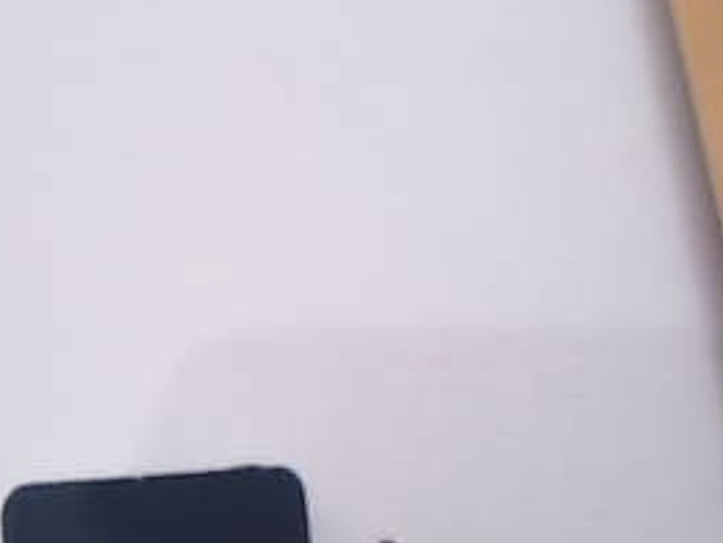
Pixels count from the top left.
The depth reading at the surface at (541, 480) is 142 mm.
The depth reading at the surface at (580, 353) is 145 mm.
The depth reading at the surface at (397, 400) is 143 mm.
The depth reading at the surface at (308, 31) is 152 mm.
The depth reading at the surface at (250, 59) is 151 mm.
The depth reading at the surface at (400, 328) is 145 mm.
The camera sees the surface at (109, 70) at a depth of 150 mm.
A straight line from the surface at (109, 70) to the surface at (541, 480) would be 69 mm long.
